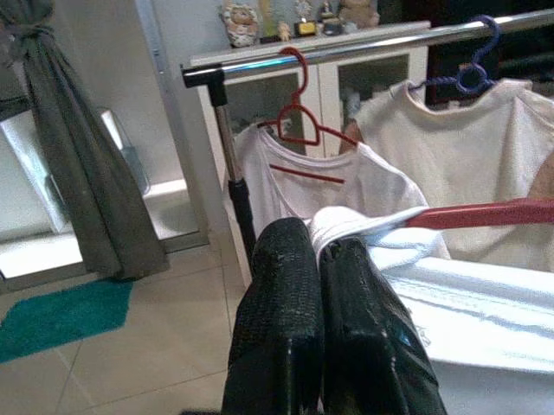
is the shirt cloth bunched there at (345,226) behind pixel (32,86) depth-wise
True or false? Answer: False.
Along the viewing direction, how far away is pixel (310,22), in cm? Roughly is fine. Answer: 118 cm or so.
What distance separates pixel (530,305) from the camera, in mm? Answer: About 100 mm from the camera.
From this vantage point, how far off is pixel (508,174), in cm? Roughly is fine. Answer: Estimated at 57 cm.
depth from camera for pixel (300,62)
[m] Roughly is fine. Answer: Around 0.48 m.
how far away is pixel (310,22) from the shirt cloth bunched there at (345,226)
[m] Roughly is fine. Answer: I get 1.26 m.
